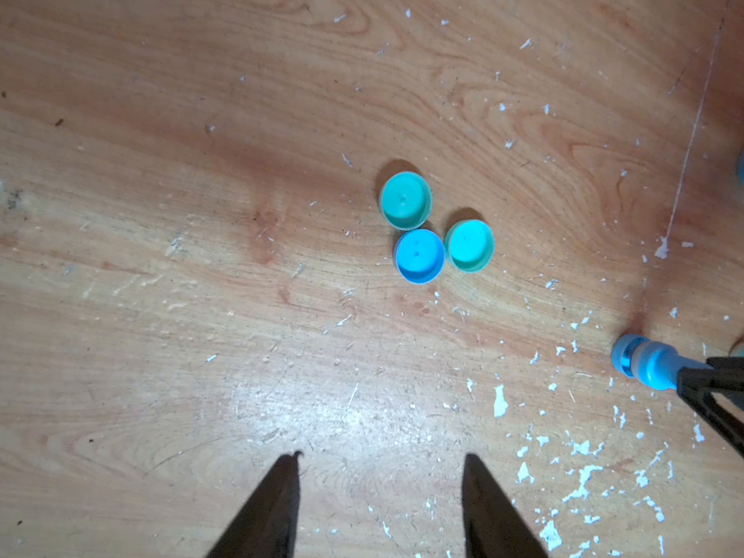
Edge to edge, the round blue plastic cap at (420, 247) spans 1.0 in.
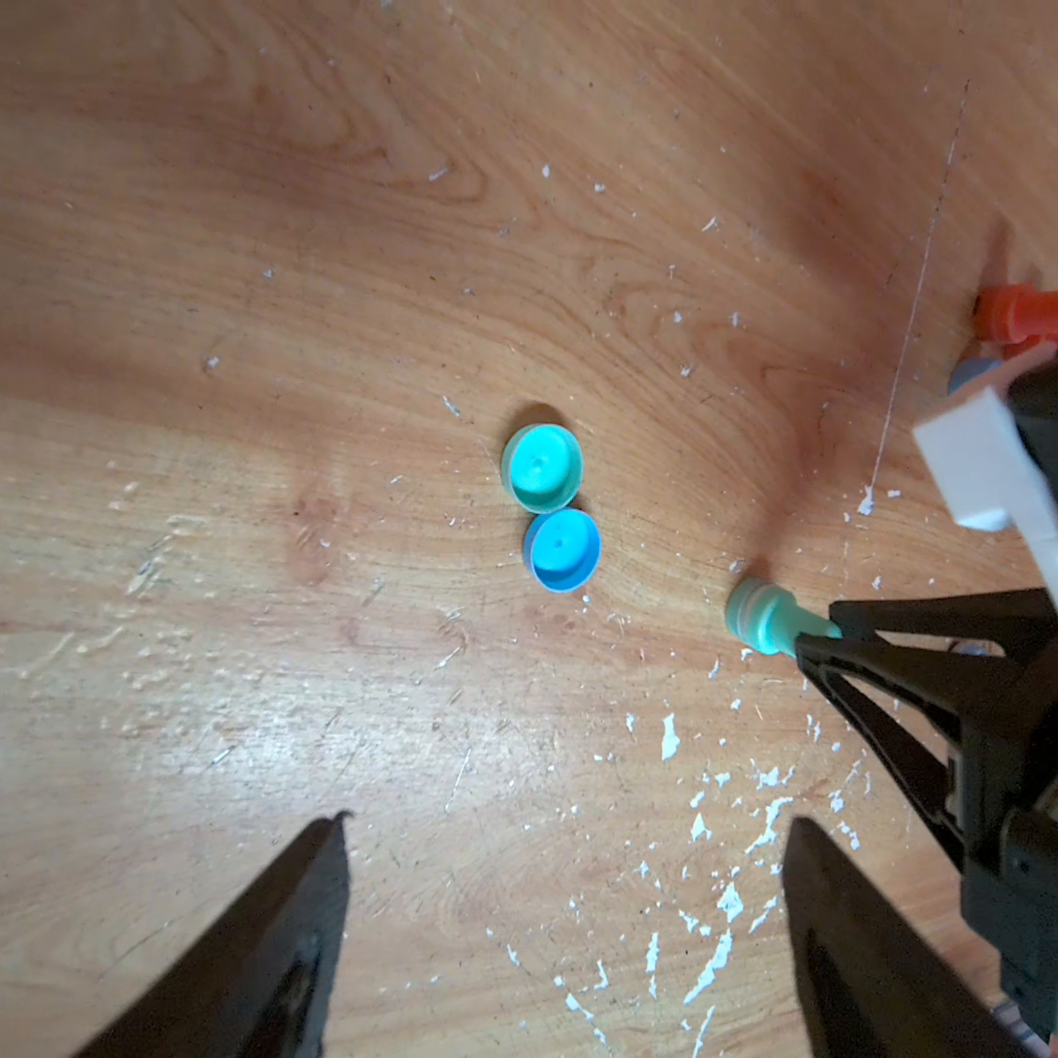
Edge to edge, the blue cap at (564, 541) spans 1.1 in.
